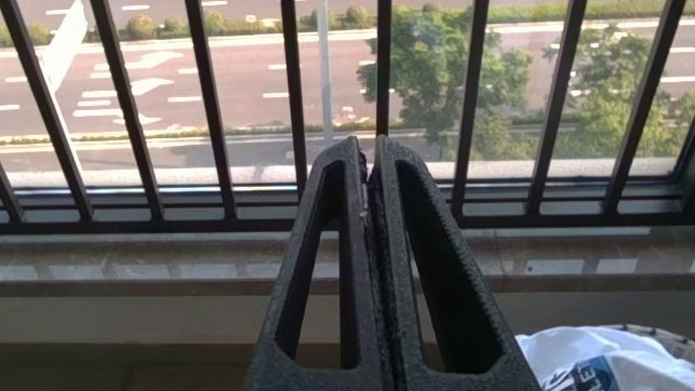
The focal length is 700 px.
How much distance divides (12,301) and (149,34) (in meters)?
0.571

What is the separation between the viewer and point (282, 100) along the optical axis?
1.062m

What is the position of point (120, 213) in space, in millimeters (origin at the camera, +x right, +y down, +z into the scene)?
(-388, 30, 1183)

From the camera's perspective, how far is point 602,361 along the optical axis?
875mm

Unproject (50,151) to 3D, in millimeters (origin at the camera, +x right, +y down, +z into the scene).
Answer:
(-491, -73, 1135)

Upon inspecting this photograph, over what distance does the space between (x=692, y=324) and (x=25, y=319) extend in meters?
1.188

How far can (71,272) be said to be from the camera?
117.2 centimetres

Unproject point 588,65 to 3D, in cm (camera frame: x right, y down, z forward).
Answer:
(34.4, -18.8, 103.7)

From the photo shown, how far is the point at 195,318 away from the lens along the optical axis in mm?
1248

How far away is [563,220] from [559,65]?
0.301 metres

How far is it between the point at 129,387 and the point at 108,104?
56.2 centimetres

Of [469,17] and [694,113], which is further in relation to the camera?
[694,113]

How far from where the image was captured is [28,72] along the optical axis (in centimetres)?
97.2

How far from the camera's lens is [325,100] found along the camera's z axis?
3.504 ft

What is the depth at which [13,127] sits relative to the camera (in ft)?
3.585

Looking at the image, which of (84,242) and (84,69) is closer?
(84,69)

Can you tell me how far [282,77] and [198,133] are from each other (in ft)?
0.584

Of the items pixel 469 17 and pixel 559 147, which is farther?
pixel 559 147

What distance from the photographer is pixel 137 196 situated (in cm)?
120.5

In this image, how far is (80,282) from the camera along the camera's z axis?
116.4 cm

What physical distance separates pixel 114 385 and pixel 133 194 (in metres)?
0.384
